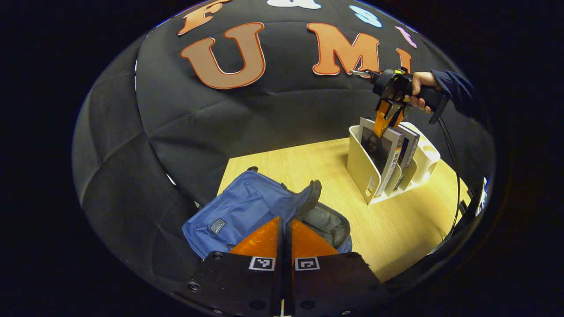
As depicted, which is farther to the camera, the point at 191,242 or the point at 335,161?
the point at 335,161

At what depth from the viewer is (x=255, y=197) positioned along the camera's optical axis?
361 millimetres

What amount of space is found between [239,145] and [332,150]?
46.5cm

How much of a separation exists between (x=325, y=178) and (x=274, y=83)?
45.7 cm

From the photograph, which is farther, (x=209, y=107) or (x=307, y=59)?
(x=209, y=107)

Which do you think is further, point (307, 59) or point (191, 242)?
point (307, 59)

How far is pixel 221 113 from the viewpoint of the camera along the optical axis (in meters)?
0.532

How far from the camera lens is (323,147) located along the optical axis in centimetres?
68.3

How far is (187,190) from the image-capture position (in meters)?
0.713

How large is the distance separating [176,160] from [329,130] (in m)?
0.809

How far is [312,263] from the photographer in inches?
2.42

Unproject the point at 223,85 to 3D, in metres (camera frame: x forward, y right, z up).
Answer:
(0.443, -0.226, 0.331)

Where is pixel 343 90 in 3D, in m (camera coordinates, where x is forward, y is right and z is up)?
(0.500, 0.266, 0.342)

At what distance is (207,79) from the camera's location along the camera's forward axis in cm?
40.6

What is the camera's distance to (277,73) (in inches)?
16.94

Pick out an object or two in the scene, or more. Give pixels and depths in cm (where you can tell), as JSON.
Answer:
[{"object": "dark sleeve", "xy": [454, 88]}, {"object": "blue schoolbag", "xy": [246, 210], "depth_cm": 33.2}, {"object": "book", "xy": [381, 152], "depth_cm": 32.0}, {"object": "bookshelf", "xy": [363, 165], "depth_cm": 38.9}]

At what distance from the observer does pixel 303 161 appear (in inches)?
24.55

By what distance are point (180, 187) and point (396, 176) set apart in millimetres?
1022
